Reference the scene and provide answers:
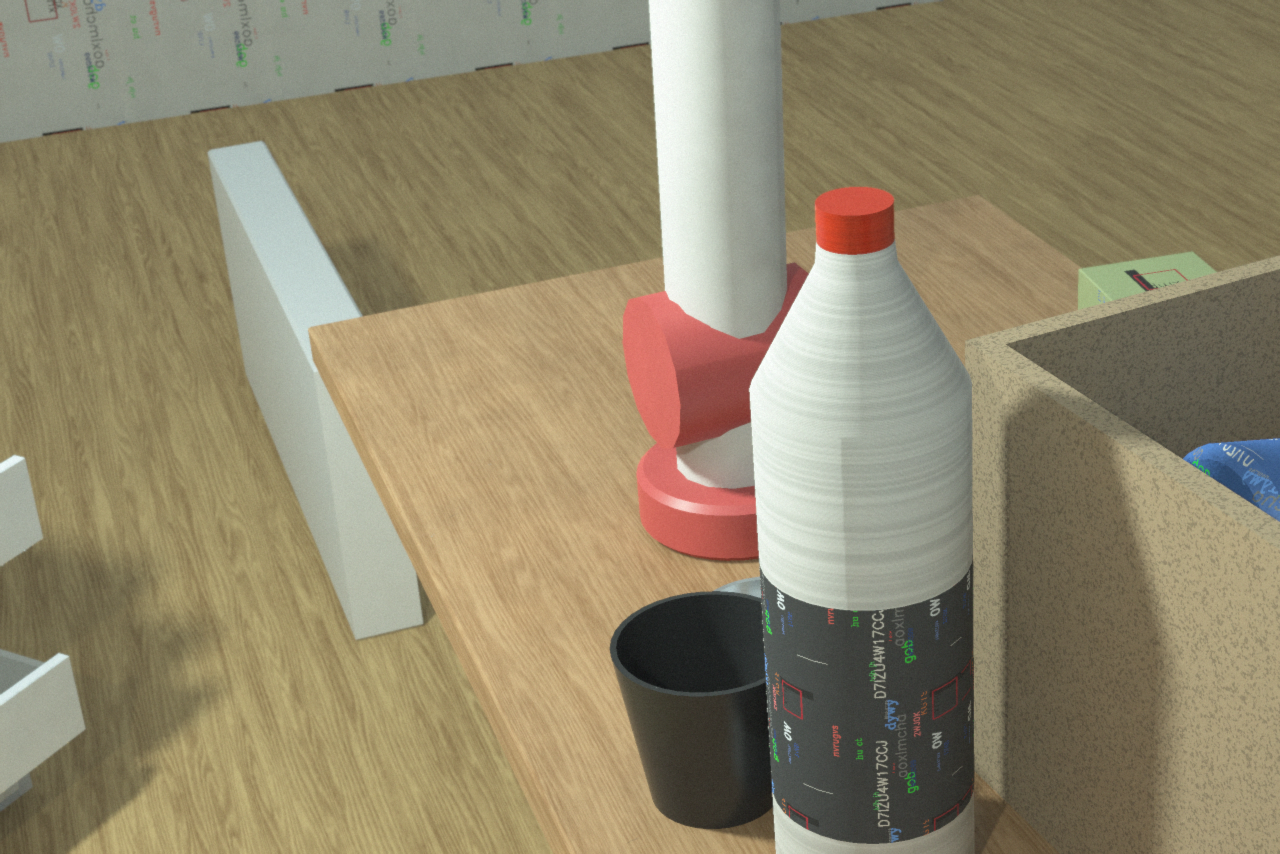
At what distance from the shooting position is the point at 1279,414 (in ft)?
3.287

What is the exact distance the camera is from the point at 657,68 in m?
1.112

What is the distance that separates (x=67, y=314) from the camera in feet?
10.317

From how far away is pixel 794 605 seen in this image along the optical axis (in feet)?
2.872

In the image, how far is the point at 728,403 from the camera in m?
1.171

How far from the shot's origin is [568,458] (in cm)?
133.1

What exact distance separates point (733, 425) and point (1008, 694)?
0.274 metres

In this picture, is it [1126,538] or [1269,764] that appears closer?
[1269,764]

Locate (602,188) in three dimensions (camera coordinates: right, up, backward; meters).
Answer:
(-0.059, 0.377, -3.441)

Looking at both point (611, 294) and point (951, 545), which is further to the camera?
point (611, 294)

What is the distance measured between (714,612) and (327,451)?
4.001 feet

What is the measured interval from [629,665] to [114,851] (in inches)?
44.96

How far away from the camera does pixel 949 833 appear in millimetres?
925

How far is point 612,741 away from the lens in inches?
41.82

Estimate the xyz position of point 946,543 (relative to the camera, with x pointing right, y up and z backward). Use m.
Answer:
(0.121, -0.046, -0.861)

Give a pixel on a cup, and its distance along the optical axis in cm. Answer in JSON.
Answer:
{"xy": [700, 731], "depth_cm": 95.9}

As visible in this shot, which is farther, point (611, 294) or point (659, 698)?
point (611, 294)

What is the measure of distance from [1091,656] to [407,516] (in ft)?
1.659
